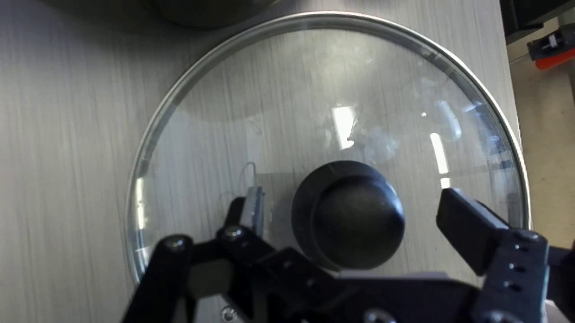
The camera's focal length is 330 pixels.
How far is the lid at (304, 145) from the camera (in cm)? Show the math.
Real size ≈ 24.4 cm
Edges: (141, 144), (517, 148)
Size in the image = sqrt((517 - 141)^2 + (148 - 144)^2) = 376 px
Depth = focal length * real size / size in the image = 330 * 24.4 / 376 = 21.4 cm
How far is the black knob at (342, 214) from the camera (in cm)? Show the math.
Real size ≈ 5.7 cm
Edges: (291, 216), (403, 213)
Size in the image = sqrt((403 - 291)^2 + (216 - 213)^2) = 112 px
Depth = focal length * real size / size in the image = 330 * 5.7 / 112 = 16.8 cm
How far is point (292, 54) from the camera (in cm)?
21.9
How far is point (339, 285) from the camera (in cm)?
8.6
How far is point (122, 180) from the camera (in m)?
0.210
